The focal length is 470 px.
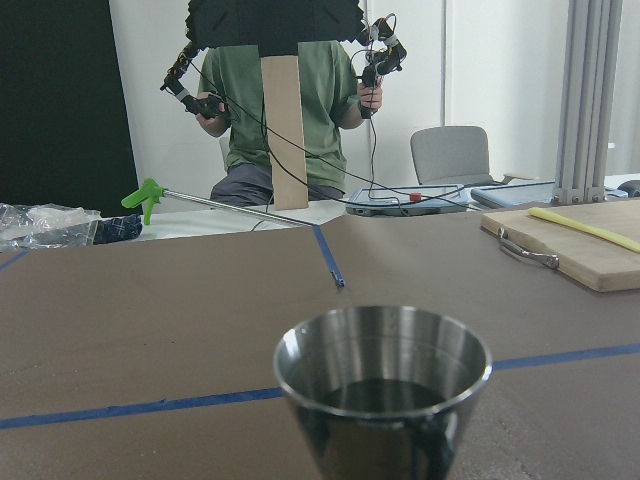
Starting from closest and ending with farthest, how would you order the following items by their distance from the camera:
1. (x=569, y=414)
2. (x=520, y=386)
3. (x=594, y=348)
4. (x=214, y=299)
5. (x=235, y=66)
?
1. (x=569, y=414)
2. (x=520, y=386)
3. (x=594, y=348)
4. (x=214, y=299)
5. (x=235, y=66)

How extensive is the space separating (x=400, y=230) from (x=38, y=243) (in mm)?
684

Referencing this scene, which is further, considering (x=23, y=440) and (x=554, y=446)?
(x=23, y=440)

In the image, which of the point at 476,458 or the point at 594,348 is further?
the point at 594,348

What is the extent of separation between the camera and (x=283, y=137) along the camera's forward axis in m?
1.233

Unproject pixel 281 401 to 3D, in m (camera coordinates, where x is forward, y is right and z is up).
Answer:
(0.281, -0.024, -0.096)

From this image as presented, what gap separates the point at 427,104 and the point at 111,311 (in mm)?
2449

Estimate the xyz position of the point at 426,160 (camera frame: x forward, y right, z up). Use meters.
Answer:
(2.262, 0.516, 0.400)

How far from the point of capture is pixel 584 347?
1.040 ft

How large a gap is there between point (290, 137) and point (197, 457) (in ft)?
3.509

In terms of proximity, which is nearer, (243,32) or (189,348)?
(189,348)

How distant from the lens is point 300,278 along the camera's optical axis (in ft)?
1.564

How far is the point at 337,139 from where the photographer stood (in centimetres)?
169.3

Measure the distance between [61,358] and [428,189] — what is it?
1.074 m

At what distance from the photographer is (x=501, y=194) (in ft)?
3.765

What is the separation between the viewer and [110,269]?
54.4 centimetres

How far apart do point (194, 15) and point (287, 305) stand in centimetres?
97.4

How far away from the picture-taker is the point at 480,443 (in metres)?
0.236

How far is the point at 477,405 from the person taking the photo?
265 mm

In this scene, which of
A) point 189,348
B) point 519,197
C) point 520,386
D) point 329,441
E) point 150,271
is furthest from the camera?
point 519,197

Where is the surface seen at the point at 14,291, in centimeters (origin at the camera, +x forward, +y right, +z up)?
(49.4, -32.6, -5.2)

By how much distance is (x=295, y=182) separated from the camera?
4.158 ft

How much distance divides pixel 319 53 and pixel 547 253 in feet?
4.334
